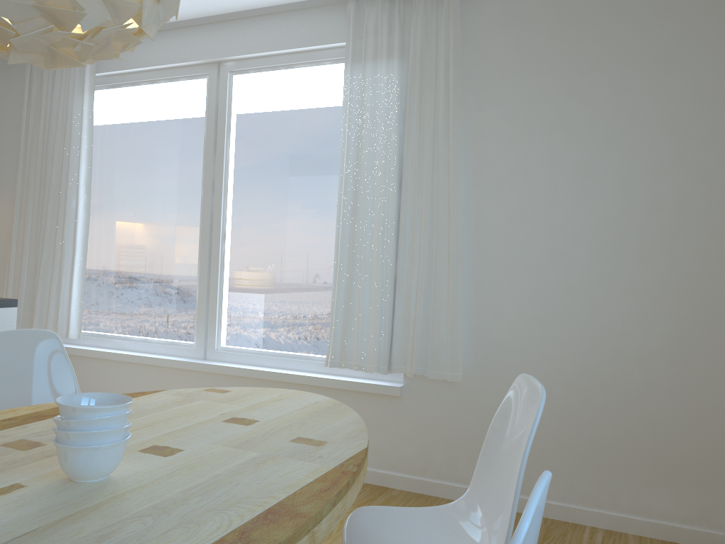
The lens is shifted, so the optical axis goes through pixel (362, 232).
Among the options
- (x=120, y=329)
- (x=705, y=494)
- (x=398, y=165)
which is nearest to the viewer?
(x=705, y=494)

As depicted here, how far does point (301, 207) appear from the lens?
12.4 feet

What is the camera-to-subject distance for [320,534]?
46.0 inches

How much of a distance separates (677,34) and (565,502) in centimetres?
227

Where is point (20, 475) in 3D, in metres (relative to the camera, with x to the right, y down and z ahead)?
(-0.70, 0.50, 1.29)

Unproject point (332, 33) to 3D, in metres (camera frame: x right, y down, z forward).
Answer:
(-0.18, -1.16, 3.67)

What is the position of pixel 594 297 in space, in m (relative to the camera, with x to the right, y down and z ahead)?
(1.11, 0.31, 2.99)

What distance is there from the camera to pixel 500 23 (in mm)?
3261

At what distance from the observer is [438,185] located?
328 centimetres

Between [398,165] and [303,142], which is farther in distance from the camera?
[303,142]

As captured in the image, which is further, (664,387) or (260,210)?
(260,210)

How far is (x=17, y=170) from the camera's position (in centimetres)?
460

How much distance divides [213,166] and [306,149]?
0.68 meters

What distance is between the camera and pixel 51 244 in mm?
4373

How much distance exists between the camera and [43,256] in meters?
4.36

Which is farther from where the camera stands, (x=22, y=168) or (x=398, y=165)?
(x=22, y=168)

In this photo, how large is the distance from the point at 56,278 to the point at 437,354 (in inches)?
108

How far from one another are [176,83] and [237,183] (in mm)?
875

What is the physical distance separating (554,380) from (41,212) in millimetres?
3617

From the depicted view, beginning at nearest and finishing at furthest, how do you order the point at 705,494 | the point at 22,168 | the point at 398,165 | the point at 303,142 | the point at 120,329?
the point at 705,494
the point at 398,165
the point at 303,142
the point at 120,329
the point at 22,168

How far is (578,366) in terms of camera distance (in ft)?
9.85

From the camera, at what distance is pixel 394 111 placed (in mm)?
3382

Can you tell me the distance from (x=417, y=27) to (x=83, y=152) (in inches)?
98.3
